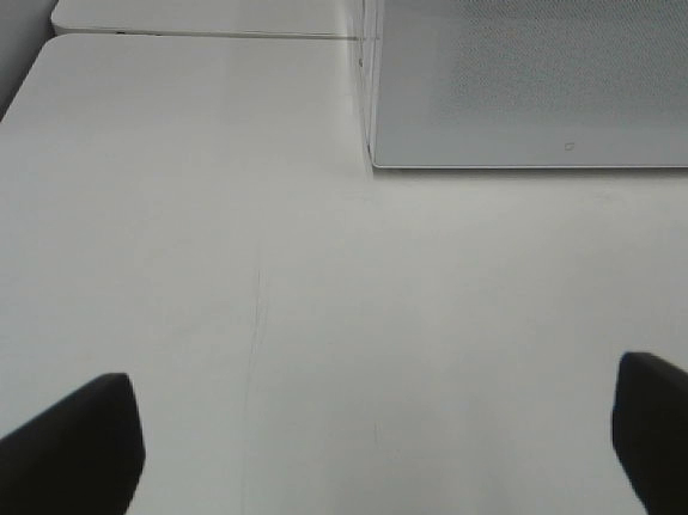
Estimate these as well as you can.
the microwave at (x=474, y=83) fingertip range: 39.5cm.
